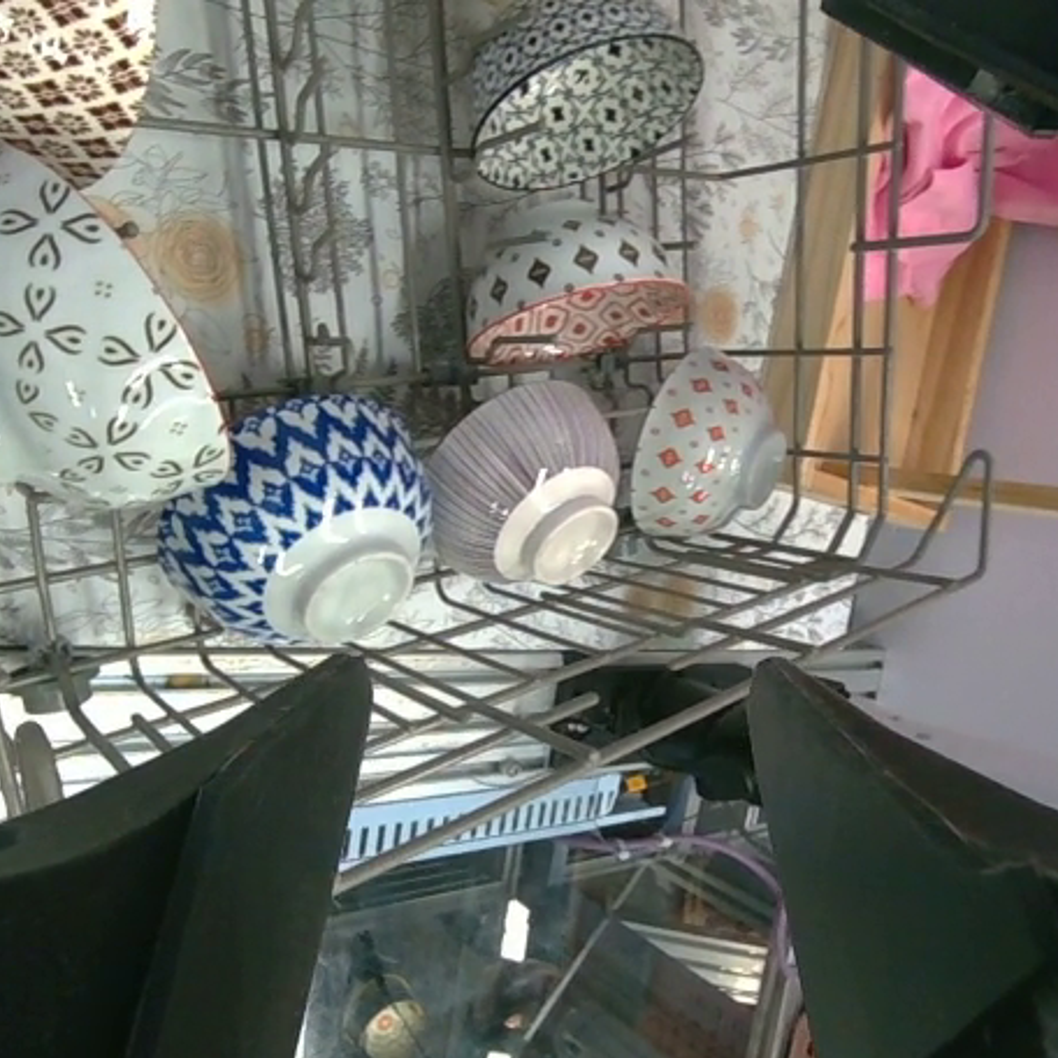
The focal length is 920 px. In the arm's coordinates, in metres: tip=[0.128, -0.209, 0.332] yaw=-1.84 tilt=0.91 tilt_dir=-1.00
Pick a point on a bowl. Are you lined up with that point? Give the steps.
Bowl: at (66, 381)
Where the gripper would land, going straight down: (155, 512)
Error right in the image ≈ -0.027 m
Error up in the image ≈ 0.043 m
Image right, in the arm's axes = (cos(yaw), sin(yaw)) = (cos(-1.84), sin(-1.84)) = (-0.266, -0.964)
Image up, in the arm's axes = (-sin(yaw), cos(yaw)) = (0.964, -0.266)
Move = error right * image right + error up * image up = -0.027 * (-0.266, -0.964) + 0.043 * (0.964, -0.266) = (0.049, 0.015) m
Goal = tip + move = (0.128, -0.209) + (0.049, 0.015) = (0.177, -0.194) m
Distance to move = sqrt(0.049^2 + 0.015^2) = 0.051 m
Lined up (within 0.02 m)? 0.051 >= 0.02, so no
